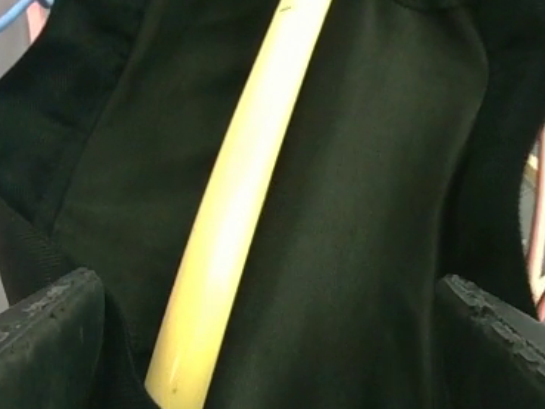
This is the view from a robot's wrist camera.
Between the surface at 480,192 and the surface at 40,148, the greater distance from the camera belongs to the surface at 40,148.
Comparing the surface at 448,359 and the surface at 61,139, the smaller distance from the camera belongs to the surface at 448,359.
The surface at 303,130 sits 0.18 metres from the camera.
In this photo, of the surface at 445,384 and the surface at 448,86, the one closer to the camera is the surface at 445,384.
